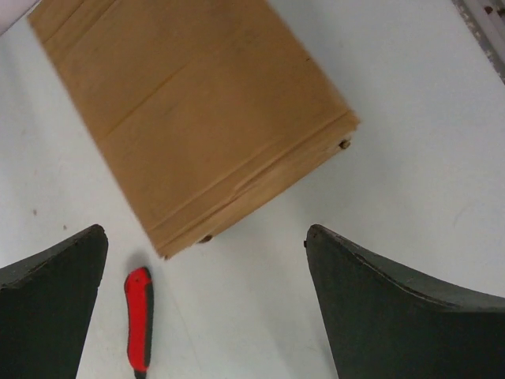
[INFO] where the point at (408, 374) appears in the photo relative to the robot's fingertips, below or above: Below.
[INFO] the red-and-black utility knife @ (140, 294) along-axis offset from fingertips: 97 mm.
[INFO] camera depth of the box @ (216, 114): 287 mm.
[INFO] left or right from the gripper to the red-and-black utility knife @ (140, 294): Left.
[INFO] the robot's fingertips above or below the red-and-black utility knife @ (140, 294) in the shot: Above.
